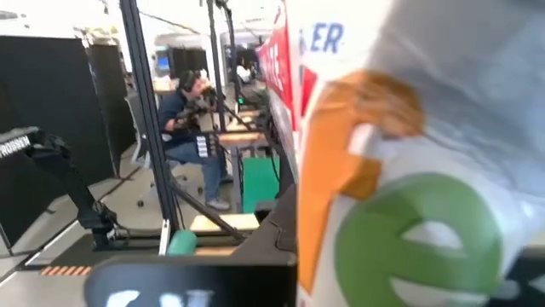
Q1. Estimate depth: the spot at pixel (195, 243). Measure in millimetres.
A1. approximately 939 mm

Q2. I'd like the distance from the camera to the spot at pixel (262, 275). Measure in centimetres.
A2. approximately 3.6 cm

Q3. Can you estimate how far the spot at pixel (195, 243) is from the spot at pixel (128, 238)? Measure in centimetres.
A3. approximately 26.9 cm

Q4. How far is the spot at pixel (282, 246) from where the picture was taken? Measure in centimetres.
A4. approximately 6.1 cm

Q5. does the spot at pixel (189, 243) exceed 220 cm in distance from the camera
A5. no

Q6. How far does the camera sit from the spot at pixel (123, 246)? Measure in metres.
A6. approximately 0.961 m

